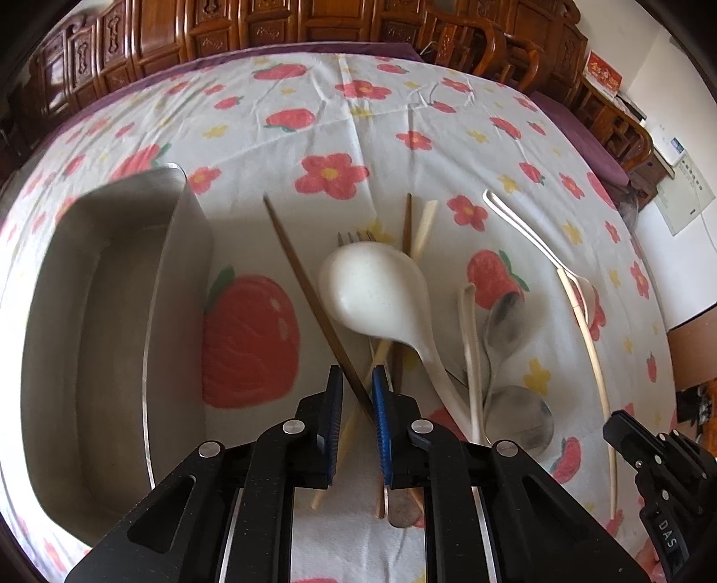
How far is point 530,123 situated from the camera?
1.003 ft

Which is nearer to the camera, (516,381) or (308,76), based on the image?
(516,381)

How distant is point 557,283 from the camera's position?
18.1 centimetres

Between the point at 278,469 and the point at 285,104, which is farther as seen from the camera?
the point at 285,104

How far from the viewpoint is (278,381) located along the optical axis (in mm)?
134

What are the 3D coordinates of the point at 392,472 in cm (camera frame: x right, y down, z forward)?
(1.0, 4.7, 6.7)

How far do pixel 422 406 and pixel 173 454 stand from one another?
123mm

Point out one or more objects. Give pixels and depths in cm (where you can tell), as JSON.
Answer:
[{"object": "light chopstick", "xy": [376, 358]}, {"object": "dark brown chopstick", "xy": [313, 295], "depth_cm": 15.4}]

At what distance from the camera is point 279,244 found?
0.16 m

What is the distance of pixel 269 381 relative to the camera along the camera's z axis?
0.13m

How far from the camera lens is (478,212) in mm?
196

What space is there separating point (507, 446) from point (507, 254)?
0.16 meters

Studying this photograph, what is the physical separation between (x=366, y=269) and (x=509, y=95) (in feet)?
1.72

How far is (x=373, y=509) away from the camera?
0.11 metres

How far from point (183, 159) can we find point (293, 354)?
21.0cm

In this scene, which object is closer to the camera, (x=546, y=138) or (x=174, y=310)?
(x=174, y=310)

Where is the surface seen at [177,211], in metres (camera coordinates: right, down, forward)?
(-0.085, -0.045, 0.105)

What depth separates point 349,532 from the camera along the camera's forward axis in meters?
0.11
